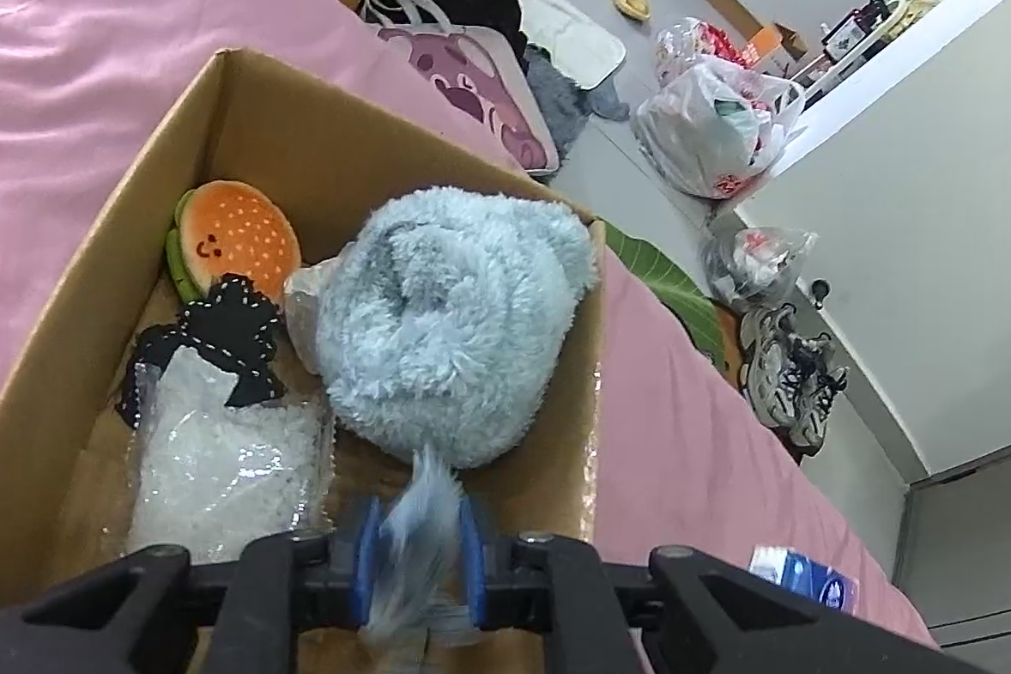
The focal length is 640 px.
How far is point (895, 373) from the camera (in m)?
1.158
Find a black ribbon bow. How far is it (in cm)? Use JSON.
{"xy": [226, 342], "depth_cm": 21.2}
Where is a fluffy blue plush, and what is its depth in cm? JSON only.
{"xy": [449, 324], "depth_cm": 17.3}
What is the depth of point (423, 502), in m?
0.143
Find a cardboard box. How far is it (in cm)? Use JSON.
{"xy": [28, 367], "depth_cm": 12.6}
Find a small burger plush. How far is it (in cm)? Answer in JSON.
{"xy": [239, 243], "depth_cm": 22.1}
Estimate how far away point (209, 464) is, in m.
0.186
